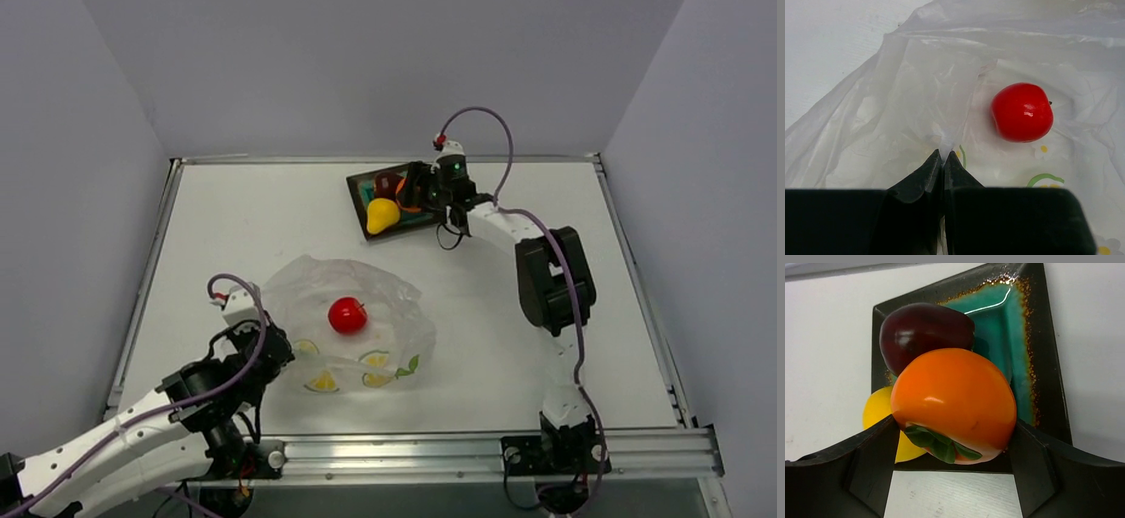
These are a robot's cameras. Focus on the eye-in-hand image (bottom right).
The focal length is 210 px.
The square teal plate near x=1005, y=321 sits 0.207 m from the camera.
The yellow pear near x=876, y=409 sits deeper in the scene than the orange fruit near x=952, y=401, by 0.071 m.
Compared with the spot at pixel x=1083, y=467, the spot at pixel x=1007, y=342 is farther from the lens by 0.146 m.
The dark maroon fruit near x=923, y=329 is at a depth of 0.165 m.
